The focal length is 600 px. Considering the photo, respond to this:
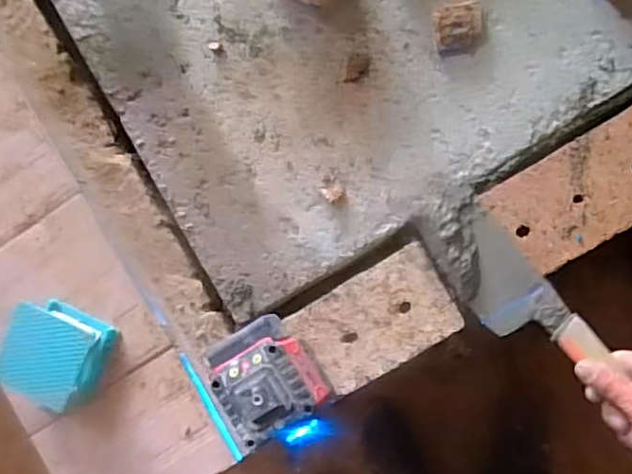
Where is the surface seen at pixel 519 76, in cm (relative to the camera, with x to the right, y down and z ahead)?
(21.8, -17.0, 63.6)

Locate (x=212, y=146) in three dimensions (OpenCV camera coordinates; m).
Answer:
(-0.115, -0.101, 0.703)

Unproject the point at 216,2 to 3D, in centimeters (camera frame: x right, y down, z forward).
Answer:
(-11.1, -26.5, 72.1)

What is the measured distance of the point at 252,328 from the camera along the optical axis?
587 millimetres

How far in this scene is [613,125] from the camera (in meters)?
0.607

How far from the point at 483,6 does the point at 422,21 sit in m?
0.066

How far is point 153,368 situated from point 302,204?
251 millimetres

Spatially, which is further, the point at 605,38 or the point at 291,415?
the point at 605,38

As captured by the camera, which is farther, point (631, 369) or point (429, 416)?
point (429, 416)

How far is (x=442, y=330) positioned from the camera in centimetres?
62.4

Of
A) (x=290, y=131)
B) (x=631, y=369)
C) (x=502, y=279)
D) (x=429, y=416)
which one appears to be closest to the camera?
(x=631, y=369)

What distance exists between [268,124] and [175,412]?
340 millimetres

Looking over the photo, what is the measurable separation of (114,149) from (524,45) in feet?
1.593

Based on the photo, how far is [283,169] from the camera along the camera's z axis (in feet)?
2.241

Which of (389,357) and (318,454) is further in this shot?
(318,454)

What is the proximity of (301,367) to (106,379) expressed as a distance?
24.5 cm

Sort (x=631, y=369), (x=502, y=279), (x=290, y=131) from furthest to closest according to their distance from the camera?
(x=290, y=131), (x=502, y=279), (x=631, y=369)

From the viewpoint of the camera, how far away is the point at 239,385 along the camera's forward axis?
1.824 ft

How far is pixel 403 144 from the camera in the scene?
65.5 centimetres

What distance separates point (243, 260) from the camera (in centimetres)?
68.3

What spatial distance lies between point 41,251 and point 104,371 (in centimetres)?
15.7

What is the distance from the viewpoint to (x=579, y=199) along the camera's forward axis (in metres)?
0.606

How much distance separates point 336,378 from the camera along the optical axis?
648mm
